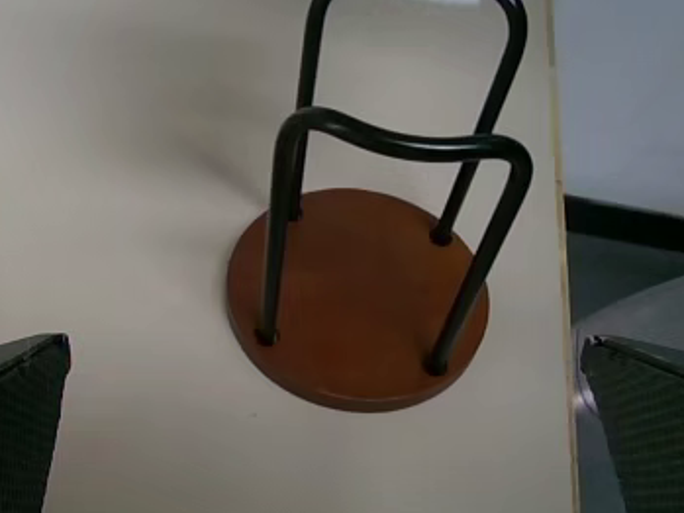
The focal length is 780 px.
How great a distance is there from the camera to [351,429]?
0.943 feet

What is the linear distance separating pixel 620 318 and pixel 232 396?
312 mm

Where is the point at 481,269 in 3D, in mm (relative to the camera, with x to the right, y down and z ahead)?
(44, 4, 256)

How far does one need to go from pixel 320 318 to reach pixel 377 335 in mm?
23

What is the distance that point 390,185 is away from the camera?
361 millimetres

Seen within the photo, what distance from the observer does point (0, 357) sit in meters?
0.083

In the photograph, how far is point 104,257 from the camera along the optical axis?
1.037 ft

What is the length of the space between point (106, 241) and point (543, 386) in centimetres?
18.7

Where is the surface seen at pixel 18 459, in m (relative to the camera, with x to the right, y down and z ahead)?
(-0.035, 0.022, 0.079)

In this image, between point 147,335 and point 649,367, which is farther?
point 147,335

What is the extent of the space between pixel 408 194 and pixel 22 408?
0.944ft

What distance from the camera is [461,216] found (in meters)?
0.355

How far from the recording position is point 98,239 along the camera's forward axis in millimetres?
321

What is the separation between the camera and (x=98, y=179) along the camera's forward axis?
34.1 centimetres

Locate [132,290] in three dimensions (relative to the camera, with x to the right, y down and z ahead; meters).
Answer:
(-0.086, 0.014, 0.309)

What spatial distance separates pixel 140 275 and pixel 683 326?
0.321 m

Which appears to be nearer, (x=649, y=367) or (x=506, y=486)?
(x=649, y=367)

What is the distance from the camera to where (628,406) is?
0.322ft

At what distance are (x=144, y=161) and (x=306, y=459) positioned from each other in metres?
0.159

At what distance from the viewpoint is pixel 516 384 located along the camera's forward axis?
0.309 metres

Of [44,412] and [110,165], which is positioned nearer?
[44,412]
